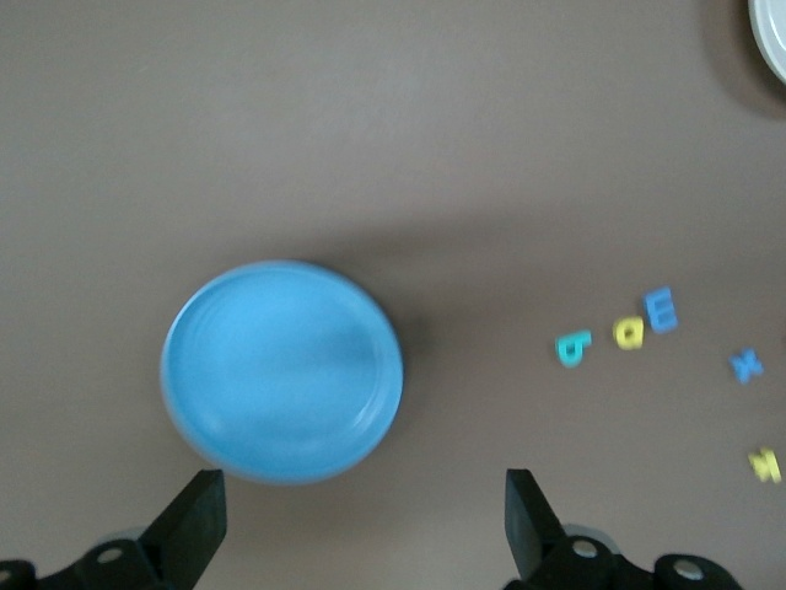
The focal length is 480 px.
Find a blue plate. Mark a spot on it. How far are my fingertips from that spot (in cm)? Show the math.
Where the fingertips would meet: pixel (366, 480), depth ≈ 16.4 cm
Blue plate: pixel (283, 368), depth ≈ 41.4 cm
Ahead = object depth - fingertip depth = 41.4 - 16.4 = 25.0 cm
Right of the fingertips ≈ -8.8 cm
Down from the fingertips ≈ -0.3 cm
Straight-line distance = √(ahead² + right² + down²) = √(25.0² + (-8.8)² + (-0.3)²) = 26.5 cm
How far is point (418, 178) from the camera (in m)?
0.39
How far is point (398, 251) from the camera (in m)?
0.40
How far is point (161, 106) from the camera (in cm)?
35.8
